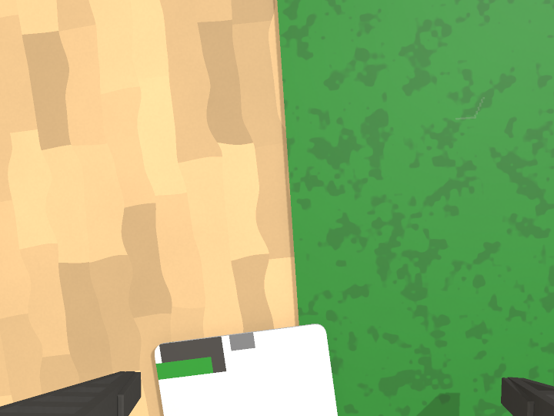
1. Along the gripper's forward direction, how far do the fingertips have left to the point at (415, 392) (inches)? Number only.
0.7
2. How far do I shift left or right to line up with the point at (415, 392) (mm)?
31 right
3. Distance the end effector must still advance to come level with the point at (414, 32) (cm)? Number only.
1.7
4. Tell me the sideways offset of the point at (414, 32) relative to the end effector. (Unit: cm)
2.9 right
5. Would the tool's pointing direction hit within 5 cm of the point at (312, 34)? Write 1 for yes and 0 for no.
0
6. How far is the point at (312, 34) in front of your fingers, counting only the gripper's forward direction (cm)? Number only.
1.8
